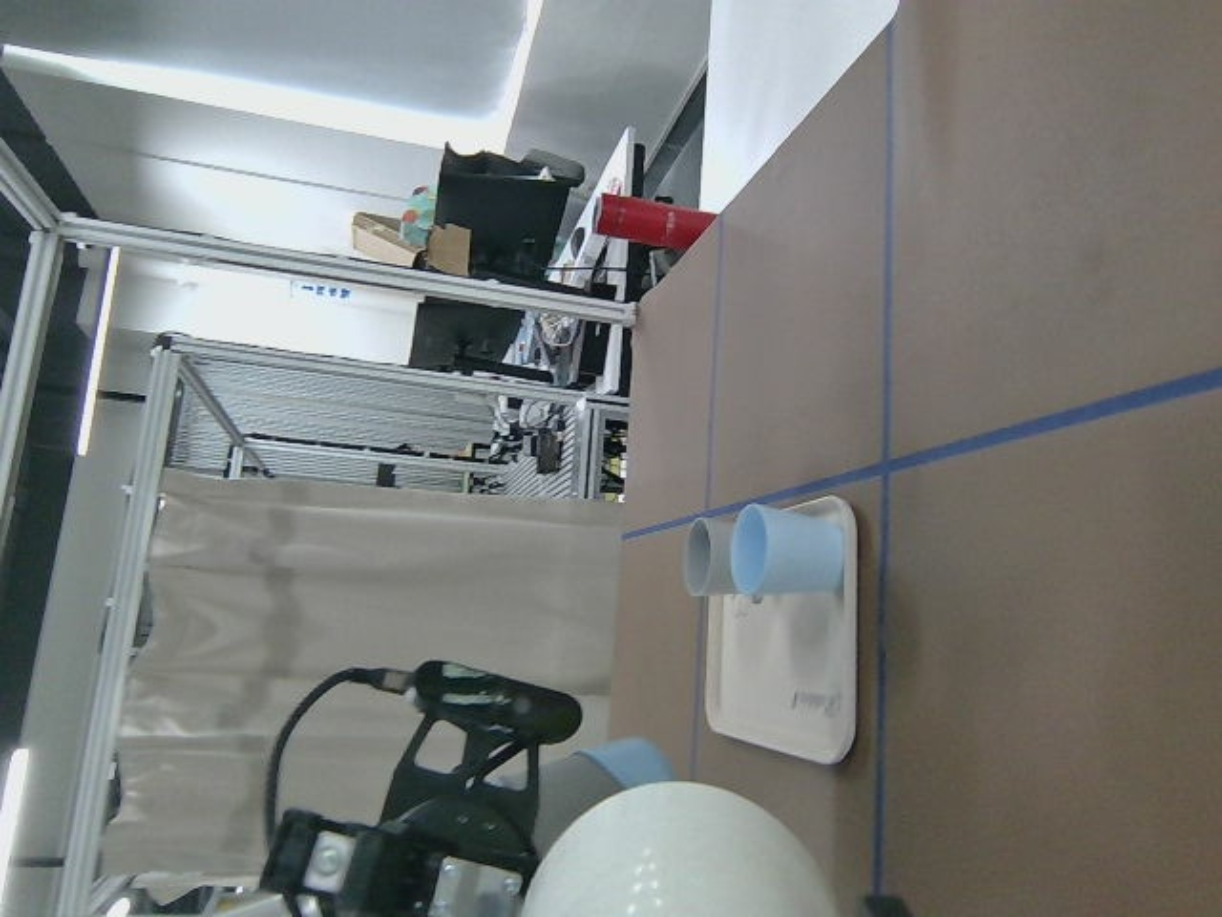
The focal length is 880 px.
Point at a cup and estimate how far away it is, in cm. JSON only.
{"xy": [783, 549], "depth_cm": 71.0}
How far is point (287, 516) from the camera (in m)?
1.904
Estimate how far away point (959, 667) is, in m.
0.595
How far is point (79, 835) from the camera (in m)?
1.709
